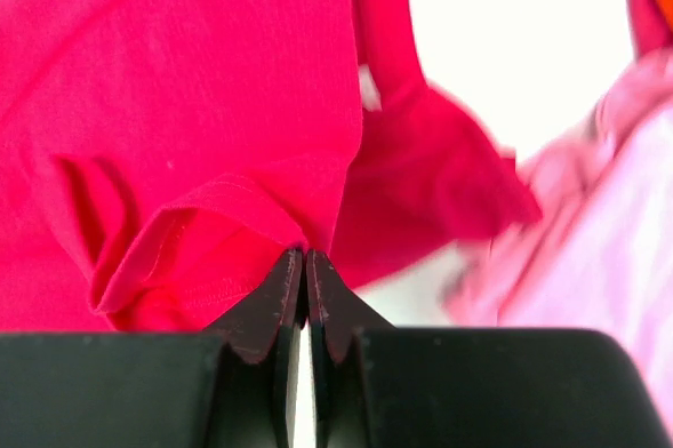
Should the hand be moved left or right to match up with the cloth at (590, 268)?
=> right
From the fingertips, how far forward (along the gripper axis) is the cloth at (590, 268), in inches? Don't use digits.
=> two inches
